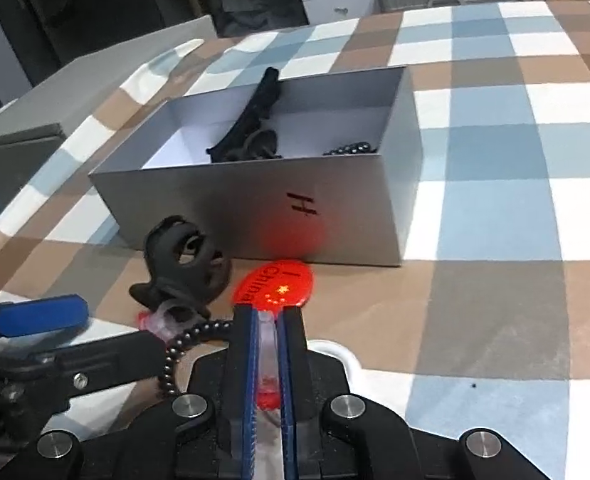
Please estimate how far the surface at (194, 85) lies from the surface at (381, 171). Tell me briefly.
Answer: ~41.5 centimetres
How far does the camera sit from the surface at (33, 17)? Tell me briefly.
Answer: Maybe 204.9 centimetres.
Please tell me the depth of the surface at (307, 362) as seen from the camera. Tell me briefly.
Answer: Roughly 9.5 centimetres from the viewpoint.
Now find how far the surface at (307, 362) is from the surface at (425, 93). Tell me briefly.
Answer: My estimate is 29.6 centimetres.
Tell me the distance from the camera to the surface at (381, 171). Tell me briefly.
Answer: Its depth is about 17.5 centimetres.
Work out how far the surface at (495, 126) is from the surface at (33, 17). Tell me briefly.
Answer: It's about 276.0 centimetres.
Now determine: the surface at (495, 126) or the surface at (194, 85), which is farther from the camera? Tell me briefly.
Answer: My answer is the surface at (194, 85).
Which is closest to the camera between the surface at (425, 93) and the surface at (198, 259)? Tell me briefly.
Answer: The closer one is the surface at (198, 259).
